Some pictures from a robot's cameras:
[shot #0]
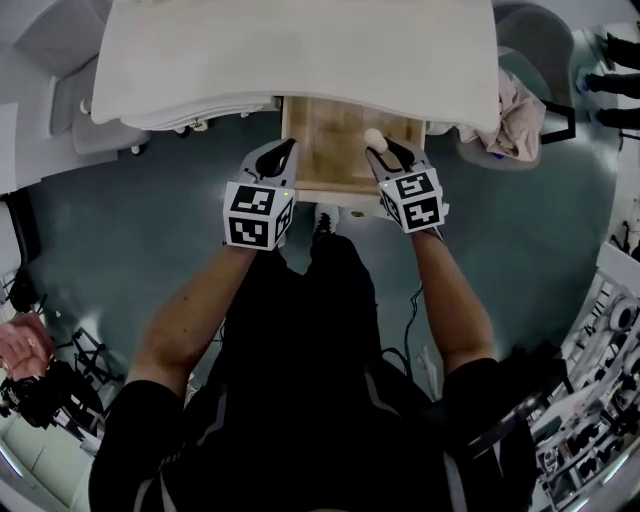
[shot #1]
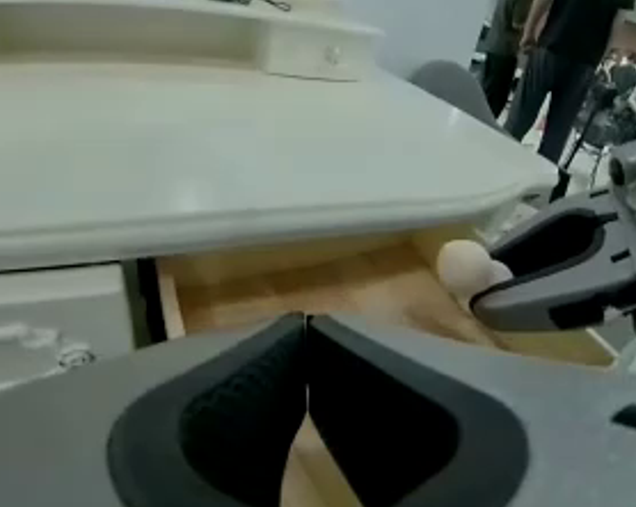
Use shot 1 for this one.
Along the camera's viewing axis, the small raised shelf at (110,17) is 34 centimeters out.
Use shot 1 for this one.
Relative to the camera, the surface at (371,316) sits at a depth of 36 centimeters.
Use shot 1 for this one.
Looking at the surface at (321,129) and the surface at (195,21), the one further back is the surface at (195,21).
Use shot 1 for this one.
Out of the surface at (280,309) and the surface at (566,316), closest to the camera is the surface at (566,316).
